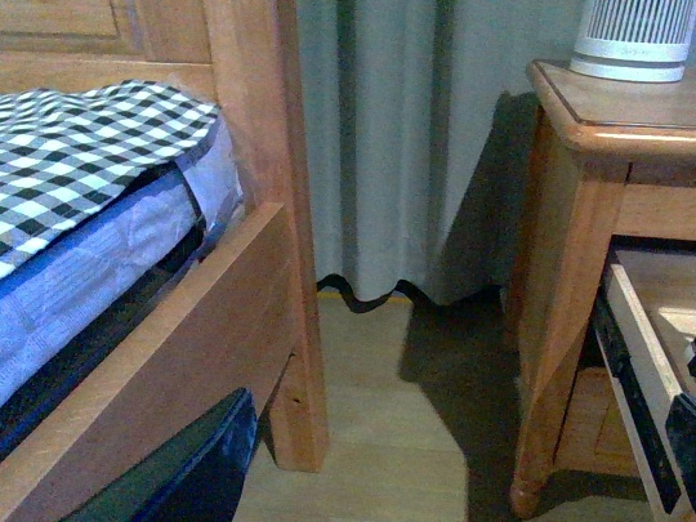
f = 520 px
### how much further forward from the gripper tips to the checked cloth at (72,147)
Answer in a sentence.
For the fingertips to be even with the checked cloth at (72,147), the arm must advance 24.2 centimeters.

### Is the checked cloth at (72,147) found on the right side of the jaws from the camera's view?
No.

